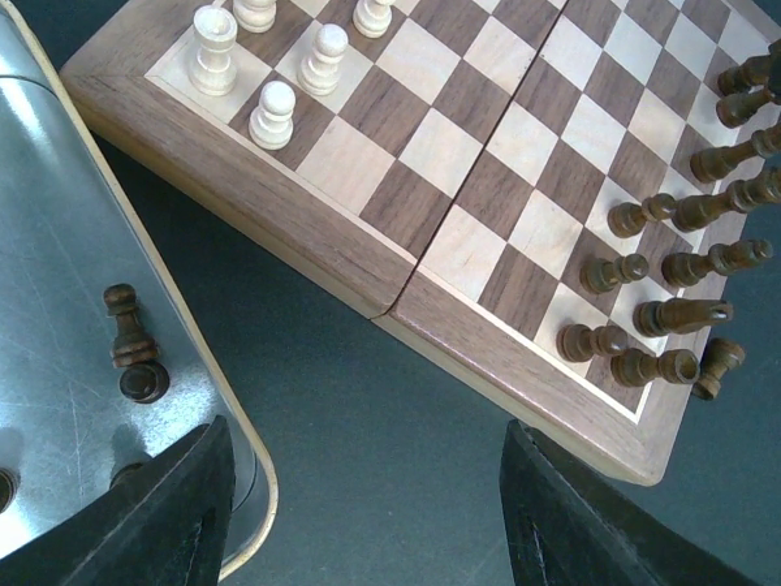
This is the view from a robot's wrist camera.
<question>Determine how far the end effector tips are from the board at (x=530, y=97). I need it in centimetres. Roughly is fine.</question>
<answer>Estimated at 20 cm.</answer>
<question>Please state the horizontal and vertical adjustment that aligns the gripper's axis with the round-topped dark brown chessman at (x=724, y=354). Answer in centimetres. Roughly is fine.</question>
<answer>You'd move 18 cm right and 7 cm down.</answer>
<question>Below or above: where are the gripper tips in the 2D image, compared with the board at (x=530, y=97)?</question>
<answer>The gripper tips appear below the board at (x=530, y=97) in the 2D image.</answer>
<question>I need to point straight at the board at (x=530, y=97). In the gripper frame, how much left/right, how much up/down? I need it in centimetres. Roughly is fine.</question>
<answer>Move the gripper 7 cm right and 4 cm up.</answer>
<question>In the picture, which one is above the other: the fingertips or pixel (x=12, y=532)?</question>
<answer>In the picture, the fingertips are above pixel (x=12, y=532).</answer>
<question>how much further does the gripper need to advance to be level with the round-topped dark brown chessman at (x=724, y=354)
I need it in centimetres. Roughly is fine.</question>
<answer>14 cm forward.</answer>
